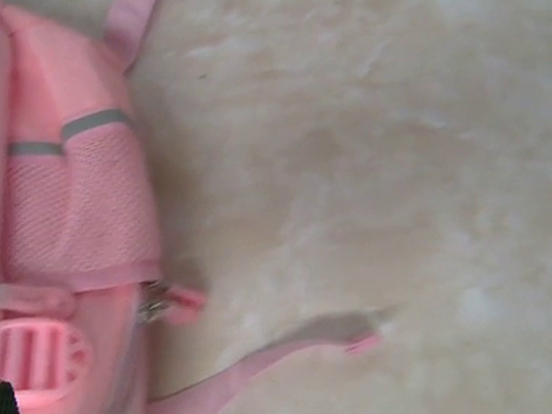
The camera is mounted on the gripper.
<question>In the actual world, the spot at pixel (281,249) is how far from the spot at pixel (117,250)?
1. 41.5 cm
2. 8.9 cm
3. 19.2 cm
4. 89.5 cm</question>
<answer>2</answer>
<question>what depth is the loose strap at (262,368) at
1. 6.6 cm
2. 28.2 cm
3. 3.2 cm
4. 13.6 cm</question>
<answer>2</answer>
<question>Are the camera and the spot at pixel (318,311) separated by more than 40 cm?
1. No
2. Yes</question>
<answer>1</answer>
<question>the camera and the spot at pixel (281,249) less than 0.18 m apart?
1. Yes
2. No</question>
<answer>2</answer>
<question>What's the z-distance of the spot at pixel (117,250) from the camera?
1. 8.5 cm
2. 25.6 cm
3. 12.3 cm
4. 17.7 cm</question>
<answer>2</answer>
